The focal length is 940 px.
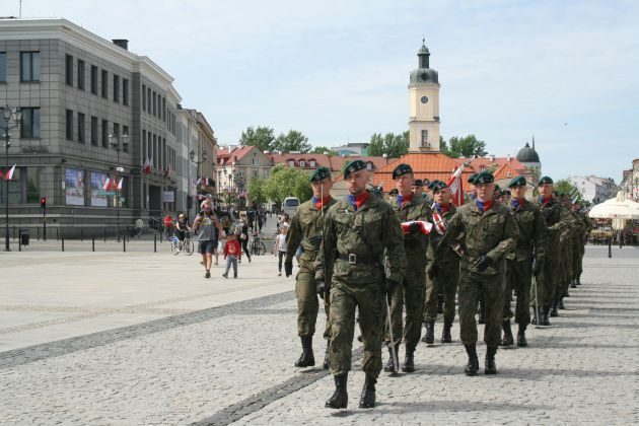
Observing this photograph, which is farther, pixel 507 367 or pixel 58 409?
pixel 507 367

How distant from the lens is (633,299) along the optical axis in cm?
1830

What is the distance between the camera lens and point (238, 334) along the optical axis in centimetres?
1245

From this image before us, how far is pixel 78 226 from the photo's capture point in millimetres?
56938

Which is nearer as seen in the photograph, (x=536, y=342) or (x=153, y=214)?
(x=536, y=342)

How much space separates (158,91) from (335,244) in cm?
7225

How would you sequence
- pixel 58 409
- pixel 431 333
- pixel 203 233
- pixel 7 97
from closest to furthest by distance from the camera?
pixel 58 409, pixel 431 333, pixel 203 233, pixel 7 97

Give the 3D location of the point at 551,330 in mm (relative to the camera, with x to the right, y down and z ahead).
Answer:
(3290, 1663, 13297)

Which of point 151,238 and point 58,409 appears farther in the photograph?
point 151,238

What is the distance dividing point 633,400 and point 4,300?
41.3ft

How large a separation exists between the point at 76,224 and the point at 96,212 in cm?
360

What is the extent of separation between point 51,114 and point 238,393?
164 ft

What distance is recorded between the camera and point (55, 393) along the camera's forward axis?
8227 millimetres

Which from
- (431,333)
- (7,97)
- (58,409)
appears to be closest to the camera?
(58,409)

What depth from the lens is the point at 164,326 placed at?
13.3 m

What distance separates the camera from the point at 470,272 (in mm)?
9531

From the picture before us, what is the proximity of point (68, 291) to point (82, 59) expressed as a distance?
42.8m

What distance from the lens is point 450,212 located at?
12.5m

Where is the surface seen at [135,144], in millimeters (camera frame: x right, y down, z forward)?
(-13733, -5107, 69875)

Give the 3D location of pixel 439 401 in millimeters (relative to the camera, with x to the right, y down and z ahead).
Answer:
(1004, 1572, 7828)

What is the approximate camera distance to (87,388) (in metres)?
8.42

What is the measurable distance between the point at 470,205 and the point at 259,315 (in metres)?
5.87

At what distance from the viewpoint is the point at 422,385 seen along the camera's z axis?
28.2 feet
